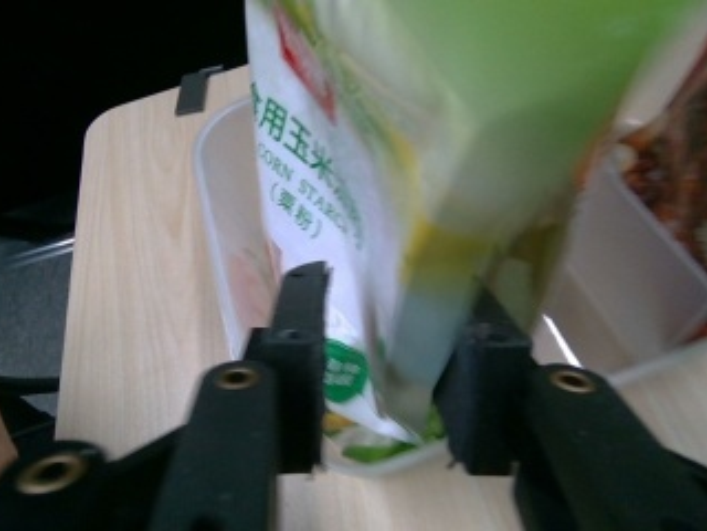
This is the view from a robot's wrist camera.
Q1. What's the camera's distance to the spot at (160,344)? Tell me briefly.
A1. I'd estimate 24.7 cm.

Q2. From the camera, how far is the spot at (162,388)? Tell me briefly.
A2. It's 23.4 cm away.

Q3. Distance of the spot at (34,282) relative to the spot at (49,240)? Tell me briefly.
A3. Close to 11.7 cm.

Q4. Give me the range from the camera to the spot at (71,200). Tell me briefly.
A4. Somewhere near 116.9 cm.

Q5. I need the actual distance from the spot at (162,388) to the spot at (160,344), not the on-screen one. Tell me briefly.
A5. Close to 2.5 cm.

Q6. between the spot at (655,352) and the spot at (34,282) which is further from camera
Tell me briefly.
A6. the spot at (34,282)

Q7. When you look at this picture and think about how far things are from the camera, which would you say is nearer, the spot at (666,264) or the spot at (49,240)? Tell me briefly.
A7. The spot at (666,264) sits closer.

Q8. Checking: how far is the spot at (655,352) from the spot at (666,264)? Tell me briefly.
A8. My estimate is 3.6 cm.

